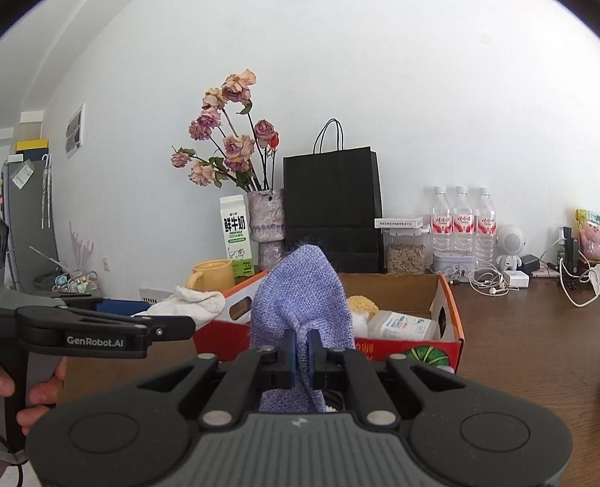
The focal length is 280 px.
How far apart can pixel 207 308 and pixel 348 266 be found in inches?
20.58

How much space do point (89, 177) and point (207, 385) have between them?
6.447 ft

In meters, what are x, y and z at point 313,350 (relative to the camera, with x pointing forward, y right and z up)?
(0.109, 0.005, -0.032)

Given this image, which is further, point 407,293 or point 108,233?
point 108,233

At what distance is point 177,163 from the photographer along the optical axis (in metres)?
0.76

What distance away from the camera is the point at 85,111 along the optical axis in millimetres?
1273

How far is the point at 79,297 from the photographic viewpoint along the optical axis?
0.18 metres

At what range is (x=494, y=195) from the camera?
59.0 centimetres

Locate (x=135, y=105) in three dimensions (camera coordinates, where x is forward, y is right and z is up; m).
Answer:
(1.043, -0.837, 0.837)

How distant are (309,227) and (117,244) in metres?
1.22

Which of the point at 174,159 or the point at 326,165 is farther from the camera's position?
the point at 174,159

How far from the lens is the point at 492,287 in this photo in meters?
0.48

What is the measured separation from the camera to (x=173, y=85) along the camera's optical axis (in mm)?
921

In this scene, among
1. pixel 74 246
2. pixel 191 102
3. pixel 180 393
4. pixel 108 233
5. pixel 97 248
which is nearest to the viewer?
pixel 180 393

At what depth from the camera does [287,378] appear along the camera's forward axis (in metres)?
0.09

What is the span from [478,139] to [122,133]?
1.57 m

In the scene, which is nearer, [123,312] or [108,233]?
[123,312]

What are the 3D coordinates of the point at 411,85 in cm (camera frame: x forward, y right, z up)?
(60.0, 30.5, 51.2)

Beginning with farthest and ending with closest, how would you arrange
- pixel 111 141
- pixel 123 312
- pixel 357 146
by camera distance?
pixel 111 141 → pixel 357 146 → pixel 123 312

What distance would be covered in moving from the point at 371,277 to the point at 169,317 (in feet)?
1.16

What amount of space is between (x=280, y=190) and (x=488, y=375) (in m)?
0.66

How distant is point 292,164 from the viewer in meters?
0.70

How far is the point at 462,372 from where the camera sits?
273mm
